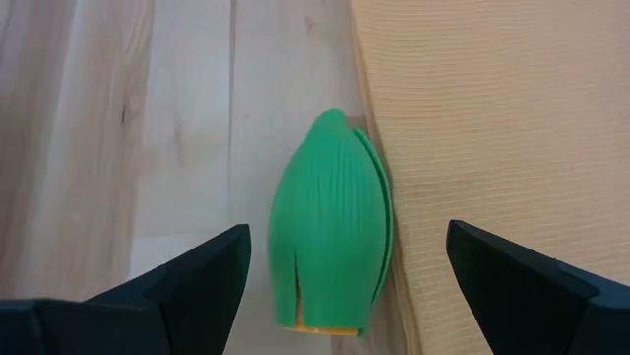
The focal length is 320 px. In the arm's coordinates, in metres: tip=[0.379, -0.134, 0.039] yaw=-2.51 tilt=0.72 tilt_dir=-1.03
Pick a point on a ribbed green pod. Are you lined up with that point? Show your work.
Ribbed green pod: pixel (331, 228)
Spot straight below the gripper: (347, 236)
Offset right in the picture: about -0.005 m
Offset up in the picture: about 0.003 m
Picture right, in the arm's axes = (cos(yaw), sin(yaw)) = (cos(-2.51), sin(-2.51)) = (-0.807, -0.590)
Picture up, in the arm's axes = (-sin(yaw), cos(yaw)) = (0.590, -0.807)
Move = offset right * picture right + offset up * picture up = -0.005 * (-0.807, -0.590) + 0.003 * (0.590, -0.807) = (0.006, 0.001) m
Target = tip + move = (0.379, -0.134) + (0.006, 0.001) = (0.385, -0.133) m
Length of the move = sqrt(0.006^2 + 0.001^2) = 0.006 m
Lined up (within 0.02 m)? 0.006 < 0.02, so yes
